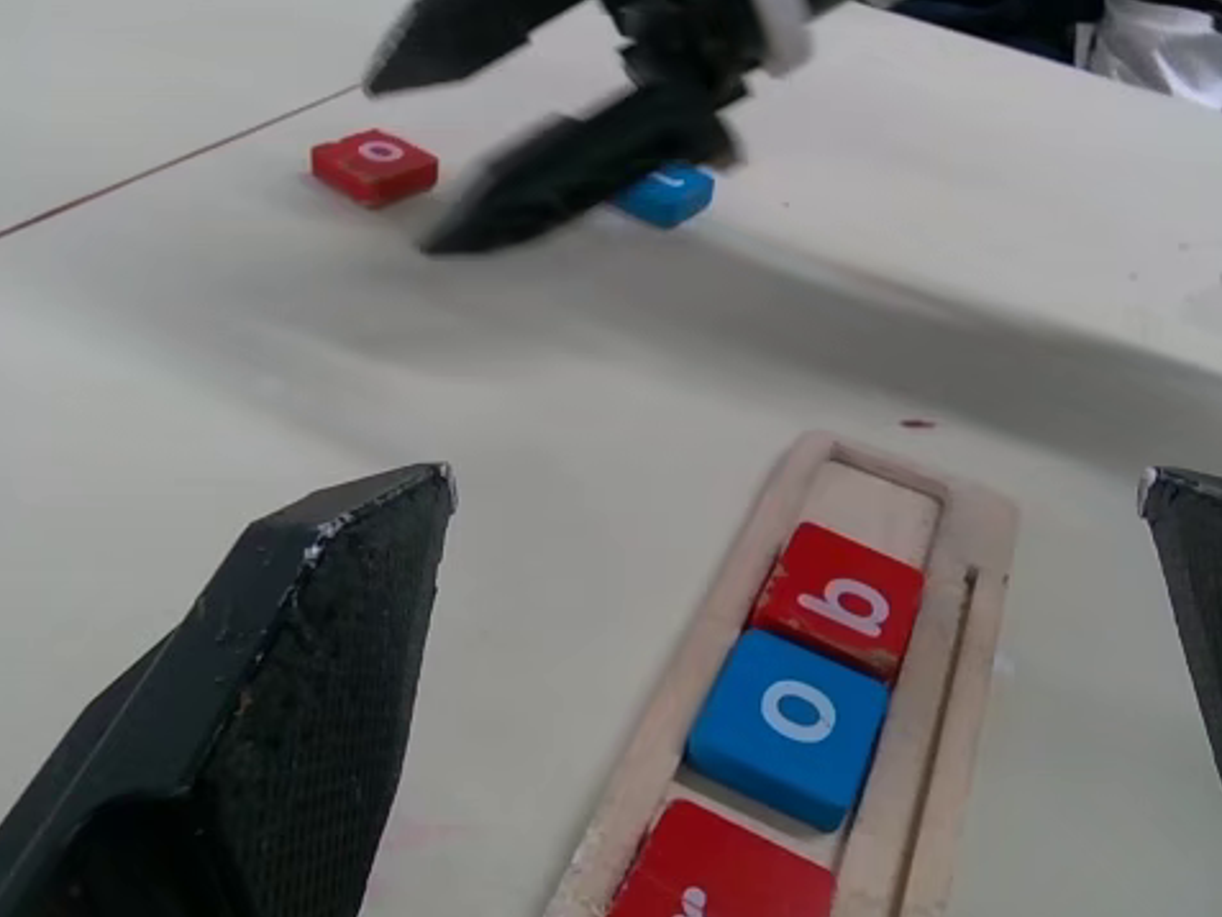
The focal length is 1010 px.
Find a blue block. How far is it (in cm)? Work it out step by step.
Position in the image: (790, 721)
Edge pixels: (711, 692), (870, 765)
Apparent span = sqrt((870 - 711)**2 + (765 - 692)**2) = 175 px
True span ~ 3.3 cm
Distance from the camera = focal length * true span / apparent span = 1010 * 3.3 / 175 = 19.0 cm
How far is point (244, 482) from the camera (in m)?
0.228
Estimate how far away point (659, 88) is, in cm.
26.7
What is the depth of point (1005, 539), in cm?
26.2
